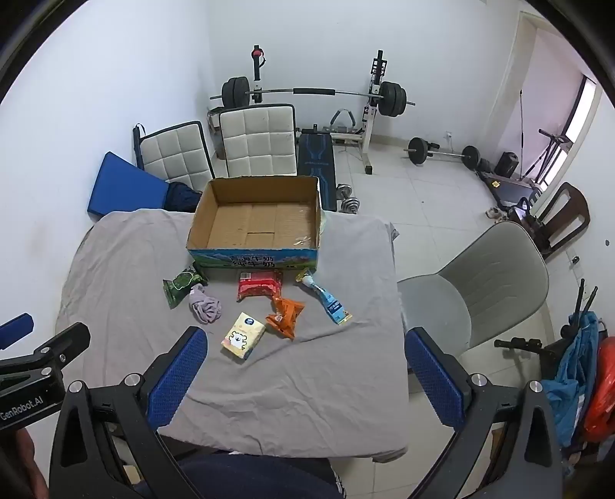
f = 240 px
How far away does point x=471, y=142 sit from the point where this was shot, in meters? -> 2.035
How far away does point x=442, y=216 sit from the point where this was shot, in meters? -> 1.734
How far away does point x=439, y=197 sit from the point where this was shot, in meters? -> 1.859
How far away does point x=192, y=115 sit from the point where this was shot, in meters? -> 1.473
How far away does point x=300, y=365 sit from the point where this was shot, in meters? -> 0.499
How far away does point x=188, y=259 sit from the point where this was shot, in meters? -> 0.640
